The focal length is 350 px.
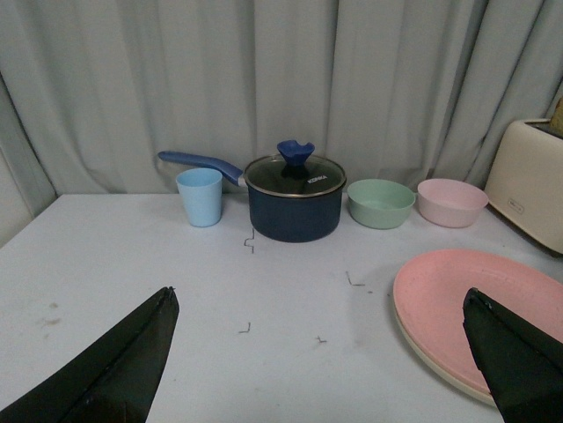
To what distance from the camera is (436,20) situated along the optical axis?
54.1 cm

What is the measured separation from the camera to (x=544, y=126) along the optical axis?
59.2 cm

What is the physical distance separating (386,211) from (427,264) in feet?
0.434

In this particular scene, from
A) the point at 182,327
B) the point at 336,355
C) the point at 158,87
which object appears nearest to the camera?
the point at 336,355

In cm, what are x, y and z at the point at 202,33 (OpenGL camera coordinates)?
(-12.0, 28.0, -53.5)

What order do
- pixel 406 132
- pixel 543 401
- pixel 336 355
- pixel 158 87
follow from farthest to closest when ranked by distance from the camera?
pixel 406 132 → pixel 158 87 → pixel 336 355 → pixel 543 401

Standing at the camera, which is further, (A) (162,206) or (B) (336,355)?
(A) (162,206)

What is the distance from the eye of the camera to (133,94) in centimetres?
58.2

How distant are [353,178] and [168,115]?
1.202 ft

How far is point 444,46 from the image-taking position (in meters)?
0.555

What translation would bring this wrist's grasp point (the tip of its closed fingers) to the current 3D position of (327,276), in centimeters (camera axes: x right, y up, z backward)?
(5.8, -6.4, -40.5)

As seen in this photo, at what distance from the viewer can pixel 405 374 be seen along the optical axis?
36.6 centimetres

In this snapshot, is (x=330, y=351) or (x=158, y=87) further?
(x=158, y=87)

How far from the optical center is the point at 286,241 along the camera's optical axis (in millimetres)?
579

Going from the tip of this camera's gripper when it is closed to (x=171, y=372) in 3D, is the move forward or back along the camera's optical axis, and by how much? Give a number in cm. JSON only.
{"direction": "forward", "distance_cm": 26.7}

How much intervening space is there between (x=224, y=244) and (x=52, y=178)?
15.73 inches

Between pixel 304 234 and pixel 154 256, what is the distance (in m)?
0.240

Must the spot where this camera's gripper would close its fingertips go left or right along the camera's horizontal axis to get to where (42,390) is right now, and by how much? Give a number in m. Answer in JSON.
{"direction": "left", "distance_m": 0.052}

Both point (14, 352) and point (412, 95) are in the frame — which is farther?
point (412, 95)

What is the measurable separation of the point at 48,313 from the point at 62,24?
0.426 meters

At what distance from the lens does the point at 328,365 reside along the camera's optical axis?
1.237 ft

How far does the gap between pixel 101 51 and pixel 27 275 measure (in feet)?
1.166

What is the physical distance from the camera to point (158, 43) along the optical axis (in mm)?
549

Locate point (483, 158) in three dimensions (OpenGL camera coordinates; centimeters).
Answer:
(38.9, 11.2, -67.1)

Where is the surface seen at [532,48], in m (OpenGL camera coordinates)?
(0.401, 0.269, -0.555)

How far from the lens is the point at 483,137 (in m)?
0.652

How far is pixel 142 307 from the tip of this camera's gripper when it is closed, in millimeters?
46
